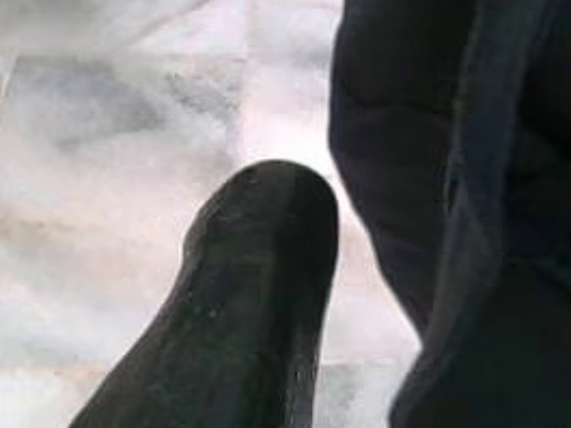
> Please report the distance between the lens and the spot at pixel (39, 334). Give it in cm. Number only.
84.8
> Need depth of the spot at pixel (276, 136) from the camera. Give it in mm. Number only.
909
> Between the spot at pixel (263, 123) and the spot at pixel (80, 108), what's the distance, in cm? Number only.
19.8
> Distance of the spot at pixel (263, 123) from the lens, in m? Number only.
0.917
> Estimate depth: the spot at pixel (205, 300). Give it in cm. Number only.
7.1
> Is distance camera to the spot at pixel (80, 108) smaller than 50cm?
no
